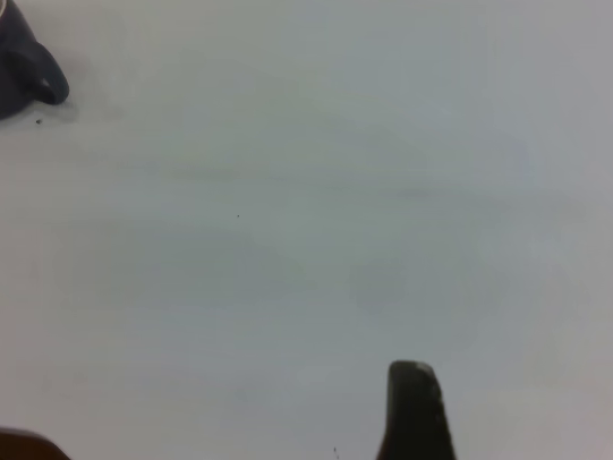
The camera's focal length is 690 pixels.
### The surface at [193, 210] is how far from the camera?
around 530 millimeters

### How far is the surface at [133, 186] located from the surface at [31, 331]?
around 131 millimeters

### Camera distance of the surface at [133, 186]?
around 538 millimeters

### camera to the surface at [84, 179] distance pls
around 541 millimeters

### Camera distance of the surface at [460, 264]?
around 512 millimeters

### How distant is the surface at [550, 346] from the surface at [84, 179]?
around 368 millimeters

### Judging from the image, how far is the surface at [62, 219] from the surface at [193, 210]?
around 98 millimeters

